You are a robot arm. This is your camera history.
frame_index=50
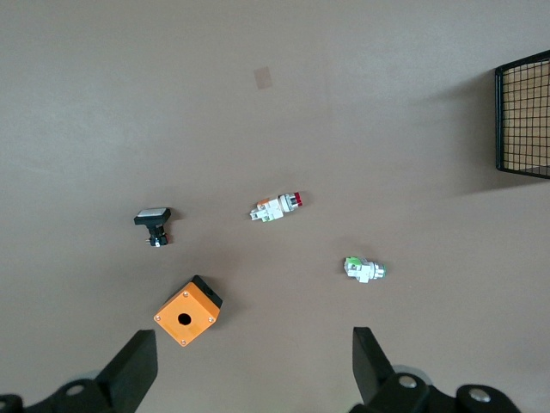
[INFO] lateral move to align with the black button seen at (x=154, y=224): Left 0.187 metres.
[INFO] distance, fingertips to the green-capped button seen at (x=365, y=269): 0.408 metres.
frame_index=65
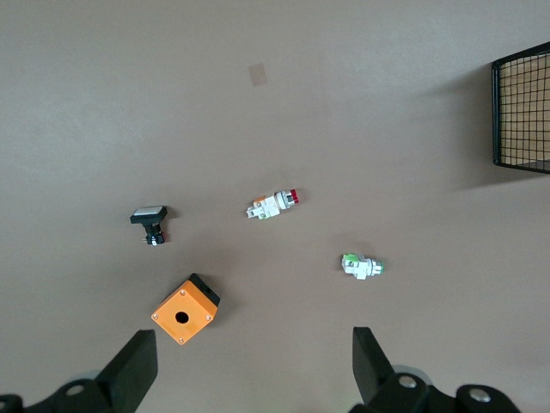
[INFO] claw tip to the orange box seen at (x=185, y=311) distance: 0.407 metres.
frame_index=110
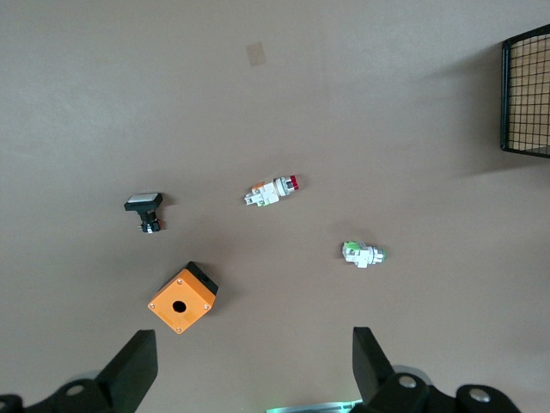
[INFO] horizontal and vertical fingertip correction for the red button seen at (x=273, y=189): Right 0.004 metres; up 0.063 metres.
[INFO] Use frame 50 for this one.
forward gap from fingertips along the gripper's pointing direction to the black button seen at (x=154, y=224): 0.367 metres.
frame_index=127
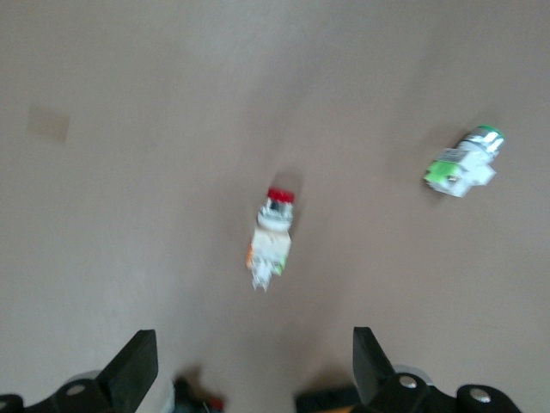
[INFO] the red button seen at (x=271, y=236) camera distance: 0.271 metres.
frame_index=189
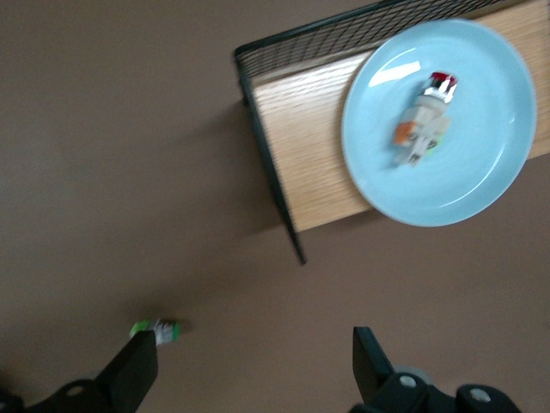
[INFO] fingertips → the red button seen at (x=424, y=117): 0.228 metres.
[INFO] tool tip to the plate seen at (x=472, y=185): 0.259 metres.
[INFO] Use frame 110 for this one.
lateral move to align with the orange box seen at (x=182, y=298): Left 0.140 metres.
